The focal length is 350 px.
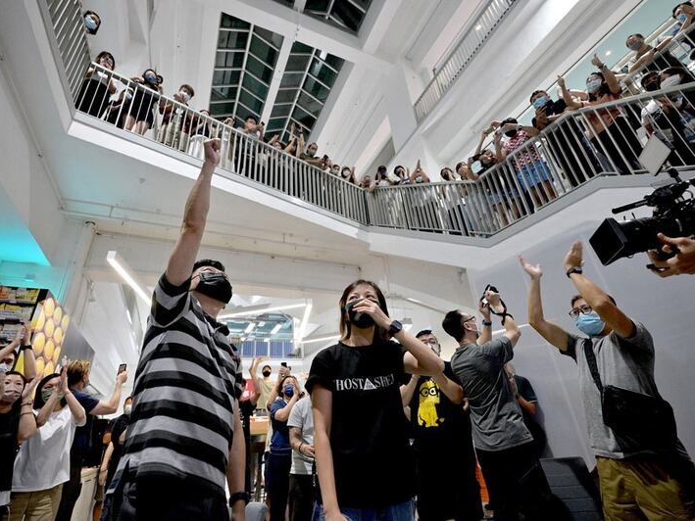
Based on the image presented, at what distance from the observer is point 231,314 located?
8.04 m

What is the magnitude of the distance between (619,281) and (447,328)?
2.20 meters

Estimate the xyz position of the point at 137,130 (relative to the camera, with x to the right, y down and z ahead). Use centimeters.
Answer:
(-326, -202, 536)

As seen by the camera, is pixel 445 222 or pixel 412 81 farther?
pixel 412 81

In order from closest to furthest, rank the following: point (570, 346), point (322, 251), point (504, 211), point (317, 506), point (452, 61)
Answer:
point (317, 506) < point (570, 346) < point (504, 211) < point (322, 251) < point (452, 61)

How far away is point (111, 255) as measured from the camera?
4803mm

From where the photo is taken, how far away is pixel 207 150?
51.6 inches

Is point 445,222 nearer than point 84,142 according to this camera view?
No

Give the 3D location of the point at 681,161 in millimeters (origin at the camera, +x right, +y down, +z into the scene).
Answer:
(3441, -1026, 3645)

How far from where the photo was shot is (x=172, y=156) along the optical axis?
5.28 m

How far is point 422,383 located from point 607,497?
1.37 m

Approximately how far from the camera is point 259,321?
50.3 ft

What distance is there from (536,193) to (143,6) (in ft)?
31.1

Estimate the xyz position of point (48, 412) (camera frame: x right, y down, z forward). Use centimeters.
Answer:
(-244, 124, 280)

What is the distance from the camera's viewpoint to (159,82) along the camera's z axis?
20.0 feet

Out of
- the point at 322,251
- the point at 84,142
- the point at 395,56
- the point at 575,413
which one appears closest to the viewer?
the point at 575,413

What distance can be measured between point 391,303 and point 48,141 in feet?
21.0

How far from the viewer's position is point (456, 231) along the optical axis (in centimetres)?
603

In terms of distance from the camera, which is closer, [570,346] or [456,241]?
[570,346]

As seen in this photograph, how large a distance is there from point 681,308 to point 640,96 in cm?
246

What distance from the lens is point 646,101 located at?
13.5ft

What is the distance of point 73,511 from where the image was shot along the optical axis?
367 centimetres

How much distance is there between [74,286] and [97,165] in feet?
7.42
